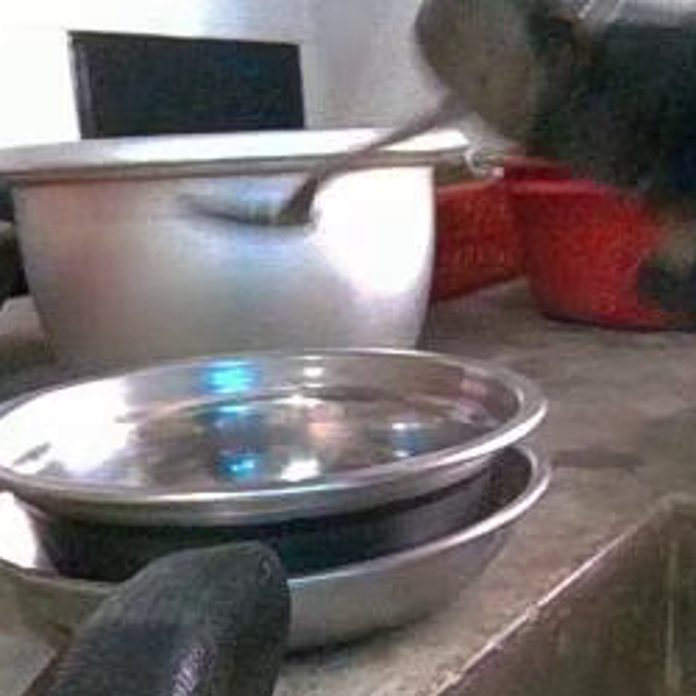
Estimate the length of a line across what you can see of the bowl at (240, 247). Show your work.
True span ≈ 19.1 cm
Edges: (25, 258), (433, 239)
Span in the image = sqrt((433 - 25)^2 + (258 - 239)^2) = 408 px
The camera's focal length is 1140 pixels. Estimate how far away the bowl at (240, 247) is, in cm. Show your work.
Distance = focal length * true span / span in the image = 1140 * 19.1 / 408 = 53.4 cm
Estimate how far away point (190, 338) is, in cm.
50.2
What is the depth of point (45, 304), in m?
0.528
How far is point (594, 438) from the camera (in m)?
0.466
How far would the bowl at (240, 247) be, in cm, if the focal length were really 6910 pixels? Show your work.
Distance = focal length * true span / span in the image = 6910 * 19.1 / 408 = 323.5 cm
